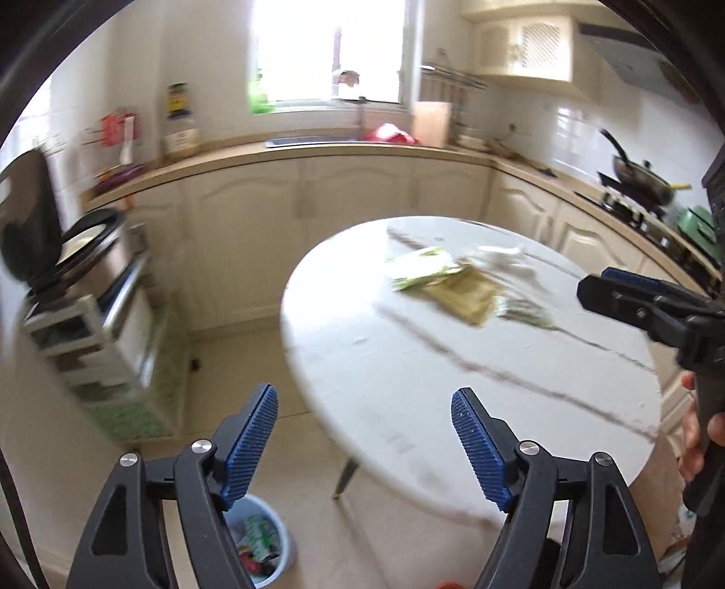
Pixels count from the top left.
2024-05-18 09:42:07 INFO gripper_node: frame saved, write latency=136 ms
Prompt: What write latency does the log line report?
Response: 136 ms

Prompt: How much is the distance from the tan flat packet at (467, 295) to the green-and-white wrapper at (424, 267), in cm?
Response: Going straight from the tan flat packet at (467, 295) to the green-and-white wrapper at (424, 267) covers 8 cm.

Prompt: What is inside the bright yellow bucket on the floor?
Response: The bucket is light blue; it holds trash.

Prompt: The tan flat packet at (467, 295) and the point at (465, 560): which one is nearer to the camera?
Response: Comparing the tan flat packet at (467, 295) with the point at (465, 560), the nearer to the camera is the tan flat packet at (467, 295).

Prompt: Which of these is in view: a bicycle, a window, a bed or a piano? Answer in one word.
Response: Window

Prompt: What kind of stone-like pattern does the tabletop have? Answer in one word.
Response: Marble

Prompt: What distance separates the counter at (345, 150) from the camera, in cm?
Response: The counter at (345, 150) sits 94 cm from the camera.

